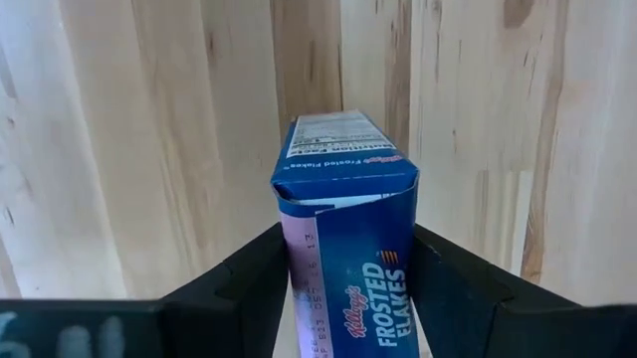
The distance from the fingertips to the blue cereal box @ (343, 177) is 0.04m.
